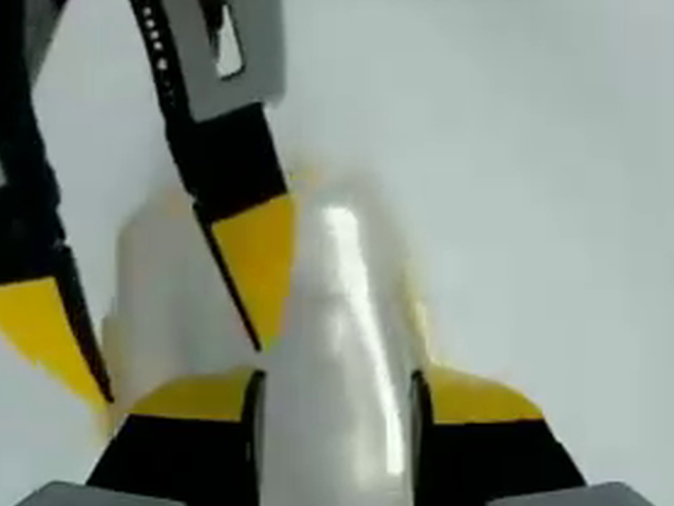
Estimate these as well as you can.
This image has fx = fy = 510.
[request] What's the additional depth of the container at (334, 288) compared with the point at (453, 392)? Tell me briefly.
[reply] Estimated 14.7 cm.
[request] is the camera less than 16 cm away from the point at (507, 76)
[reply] no
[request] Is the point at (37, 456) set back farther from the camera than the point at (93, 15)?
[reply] no
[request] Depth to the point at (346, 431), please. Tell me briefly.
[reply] 21.8 cm or so.
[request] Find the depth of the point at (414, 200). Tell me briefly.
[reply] Roughly 27.0 cm from the viewpoint.
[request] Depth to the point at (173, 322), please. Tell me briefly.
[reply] The point at (173, 322) sits about 24.8 cm away.
